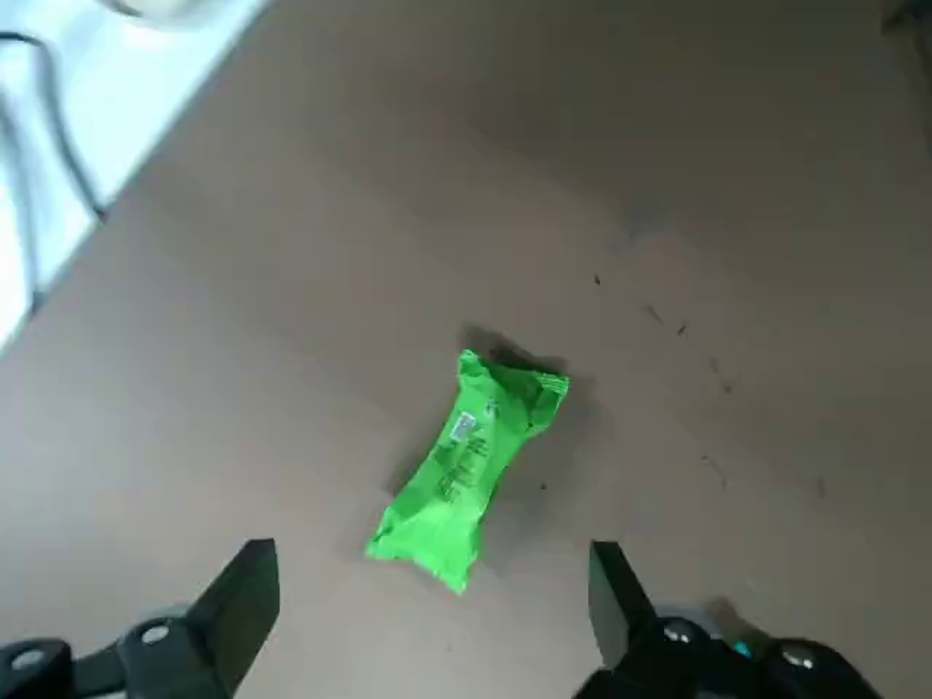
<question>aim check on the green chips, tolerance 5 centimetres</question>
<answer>yes</answer>
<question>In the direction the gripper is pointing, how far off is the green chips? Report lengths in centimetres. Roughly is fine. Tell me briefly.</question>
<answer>13 centimetres in the pointing direction.</answer>
